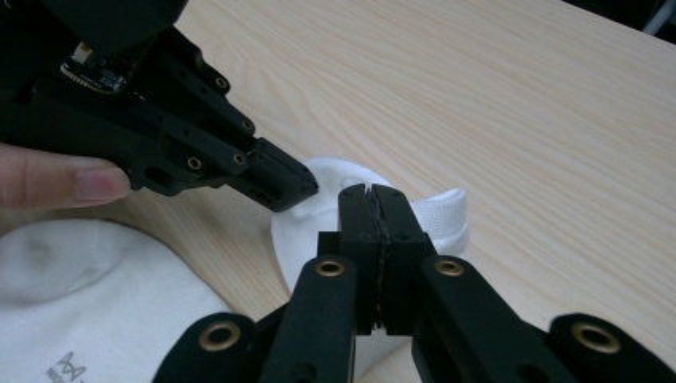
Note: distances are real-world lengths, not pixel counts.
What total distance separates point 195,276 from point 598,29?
0.441 meters

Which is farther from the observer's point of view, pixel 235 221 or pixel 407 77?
pixel 407 77

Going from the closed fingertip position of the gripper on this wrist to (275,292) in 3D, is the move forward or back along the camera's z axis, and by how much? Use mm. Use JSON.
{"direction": "forward", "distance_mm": 59}

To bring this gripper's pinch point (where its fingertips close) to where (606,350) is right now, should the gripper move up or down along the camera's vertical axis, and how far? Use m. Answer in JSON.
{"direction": "down", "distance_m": 0.018}

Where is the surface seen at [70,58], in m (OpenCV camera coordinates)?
(-0.084, -0.042, 0.108)

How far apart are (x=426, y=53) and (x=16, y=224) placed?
313mm

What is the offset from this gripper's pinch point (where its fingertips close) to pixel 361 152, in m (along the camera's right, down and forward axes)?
(0.007, -0.032, 0.119)

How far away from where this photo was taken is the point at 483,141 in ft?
0.804

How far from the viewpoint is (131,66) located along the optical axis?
11.8 centimetres

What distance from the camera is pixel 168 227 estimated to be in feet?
0.620

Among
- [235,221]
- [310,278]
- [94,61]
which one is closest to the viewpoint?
[310,278]

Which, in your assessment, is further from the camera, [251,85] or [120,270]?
[251,85]

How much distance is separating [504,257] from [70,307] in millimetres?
220

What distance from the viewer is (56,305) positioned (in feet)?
0.528

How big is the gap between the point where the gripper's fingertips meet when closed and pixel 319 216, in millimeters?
76

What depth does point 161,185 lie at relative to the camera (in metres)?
0.139

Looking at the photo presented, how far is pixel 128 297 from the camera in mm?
165

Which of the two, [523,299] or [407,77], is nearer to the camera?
[523,299]

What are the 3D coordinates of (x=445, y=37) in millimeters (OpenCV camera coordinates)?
(102, -145, 327)

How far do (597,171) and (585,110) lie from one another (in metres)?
0.067

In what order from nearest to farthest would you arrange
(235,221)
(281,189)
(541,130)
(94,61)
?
1. (94,61)
2. (281,189)
3. (235,221)
4. (541,130)

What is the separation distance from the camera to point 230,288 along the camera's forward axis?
0.171 meters

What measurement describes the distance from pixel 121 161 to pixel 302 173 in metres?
0.075

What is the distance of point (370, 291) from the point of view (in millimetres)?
81

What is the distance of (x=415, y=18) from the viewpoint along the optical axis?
1.133 ft

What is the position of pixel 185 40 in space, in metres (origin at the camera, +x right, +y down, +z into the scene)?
(-0.064, -0.063, 0.145)

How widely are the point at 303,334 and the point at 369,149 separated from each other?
18.8 cm
